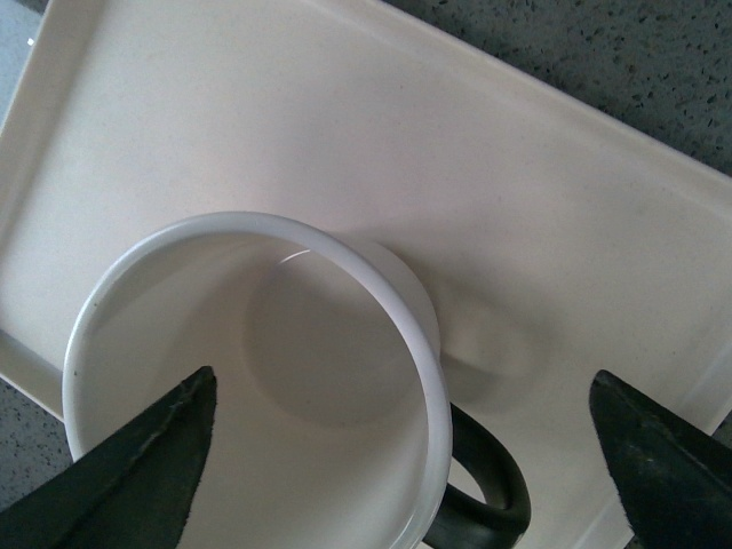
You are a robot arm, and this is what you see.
I'm trying to aim at the handle located at 466,523 — tell me the sideways and up/down shift.
=> 16mm right and 34mm down
is the mug located at 339,434 left of the jaws
(Y/N)
=> Y
How far forward must the end effector still travel before its fingertips draw even with the mug located at 339,434?
=> 54mm
Depth reading at the handle located at 466,523?
=> 107mm
